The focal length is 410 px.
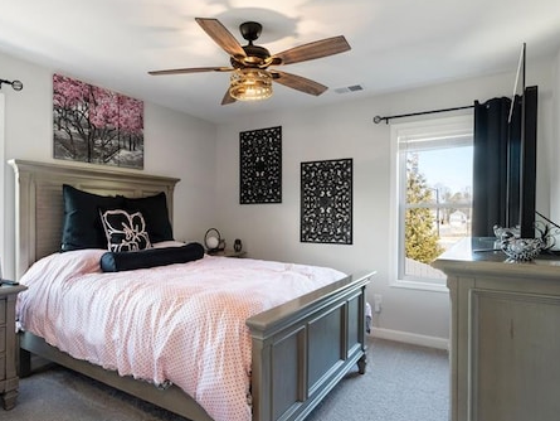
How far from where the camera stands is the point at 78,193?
10.5 ft

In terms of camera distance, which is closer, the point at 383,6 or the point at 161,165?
the point at 383,6

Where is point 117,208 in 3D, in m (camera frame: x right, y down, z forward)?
(-1.40, -0.02, 3.40)

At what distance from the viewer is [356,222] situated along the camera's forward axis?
419 centimetres

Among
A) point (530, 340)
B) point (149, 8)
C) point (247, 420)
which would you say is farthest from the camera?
point (149, 8)

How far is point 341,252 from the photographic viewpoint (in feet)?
14.0

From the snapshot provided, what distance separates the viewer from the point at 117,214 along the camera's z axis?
332cm

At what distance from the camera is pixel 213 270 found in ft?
9.69

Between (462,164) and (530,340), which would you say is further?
(462,164)

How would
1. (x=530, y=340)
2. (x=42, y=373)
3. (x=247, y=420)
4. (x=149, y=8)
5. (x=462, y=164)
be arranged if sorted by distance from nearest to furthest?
(x=530, y=340) → (x=247, y=420) → (x=149, y=8) → (x=42, y=373) → (x=462, y=164)

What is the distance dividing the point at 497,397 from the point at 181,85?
333 cm

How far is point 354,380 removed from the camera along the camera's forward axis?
302 cm

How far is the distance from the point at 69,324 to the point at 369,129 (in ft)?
10.3

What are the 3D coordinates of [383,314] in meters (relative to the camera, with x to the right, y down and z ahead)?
(1.01, 1.02, 4.06)

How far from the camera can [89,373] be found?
2464 mm

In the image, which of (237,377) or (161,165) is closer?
(237,377)

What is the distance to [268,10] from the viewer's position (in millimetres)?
2393

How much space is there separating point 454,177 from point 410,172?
394 mm

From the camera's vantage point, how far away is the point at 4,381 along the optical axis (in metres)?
2.38

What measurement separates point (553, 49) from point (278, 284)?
2598 mm

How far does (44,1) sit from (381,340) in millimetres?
3777

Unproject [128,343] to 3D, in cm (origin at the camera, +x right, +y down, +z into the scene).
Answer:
(-82, 72, 215)

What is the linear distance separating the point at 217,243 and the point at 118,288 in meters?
2.30
